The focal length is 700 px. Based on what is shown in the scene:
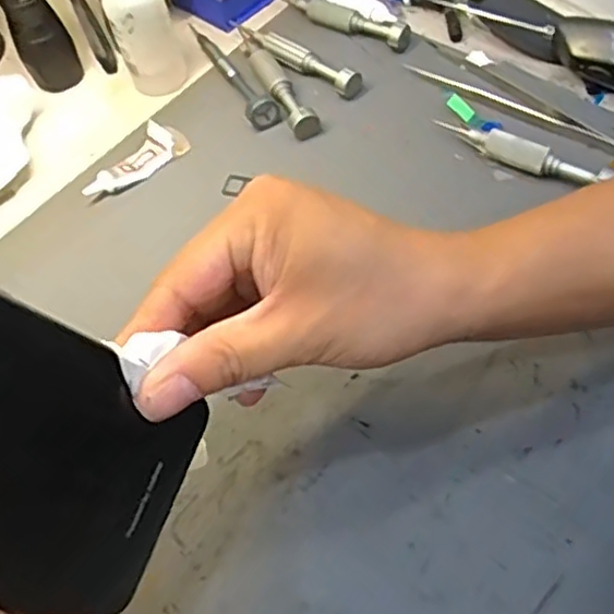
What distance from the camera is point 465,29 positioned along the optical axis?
464 mm

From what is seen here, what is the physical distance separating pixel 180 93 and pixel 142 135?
5.0cm

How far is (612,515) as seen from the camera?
0.281m

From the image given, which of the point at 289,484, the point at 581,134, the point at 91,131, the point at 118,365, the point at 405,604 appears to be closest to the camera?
the point at 118,365

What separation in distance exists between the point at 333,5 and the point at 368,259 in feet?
0.990

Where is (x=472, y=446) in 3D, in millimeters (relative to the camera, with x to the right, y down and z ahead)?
(72, 60, 303)

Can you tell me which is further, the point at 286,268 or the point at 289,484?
the point at 289,484

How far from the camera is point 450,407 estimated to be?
0.313 m

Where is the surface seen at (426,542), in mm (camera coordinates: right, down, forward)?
(49, 94, 285)

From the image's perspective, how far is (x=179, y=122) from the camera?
1.426 feet

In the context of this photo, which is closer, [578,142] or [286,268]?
[286,268]

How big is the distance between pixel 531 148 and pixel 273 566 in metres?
0.249

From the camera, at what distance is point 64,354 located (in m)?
0.198

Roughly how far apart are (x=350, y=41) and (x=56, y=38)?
0.187 metres

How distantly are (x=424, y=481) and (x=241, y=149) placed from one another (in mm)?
223

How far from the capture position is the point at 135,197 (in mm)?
405

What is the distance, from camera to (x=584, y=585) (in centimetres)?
26.9

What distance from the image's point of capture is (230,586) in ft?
0.939

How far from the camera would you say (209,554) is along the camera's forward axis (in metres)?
0.294

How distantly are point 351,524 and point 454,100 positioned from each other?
0.248 m

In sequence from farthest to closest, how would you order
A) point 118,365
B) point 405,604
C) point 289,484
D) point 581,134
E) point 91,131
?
point 91,131 > point 581,134 > point 289,484 > point 405,604 > point 118,365

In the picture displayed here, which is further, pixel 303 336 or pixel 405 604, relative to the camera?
pixel 405 604

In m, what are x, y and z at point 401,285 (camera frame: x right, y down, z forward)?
(0.031, -0.007, 0.225)
